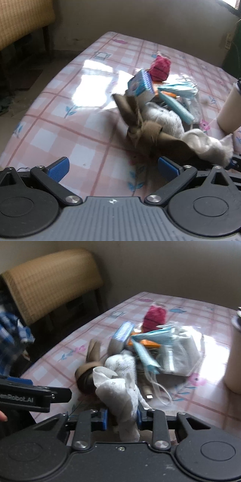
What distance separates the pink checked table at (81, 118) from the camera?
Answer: 22.9 cm
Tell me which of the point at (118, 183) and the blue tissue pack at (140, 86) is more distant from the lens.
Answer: The blue tissue pack at (140, 86)
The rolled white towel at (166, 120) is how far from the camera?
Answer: 18.7 cm
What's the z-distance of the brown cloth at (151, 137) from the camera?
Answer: 17.0 cm
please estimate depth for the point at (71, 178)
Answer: 16.3 cm
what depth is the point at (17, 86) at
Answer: 85.1 cm
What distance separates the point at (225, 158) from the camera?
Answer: 12.9 cm
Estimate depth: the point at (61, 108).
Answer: 23.4 cm
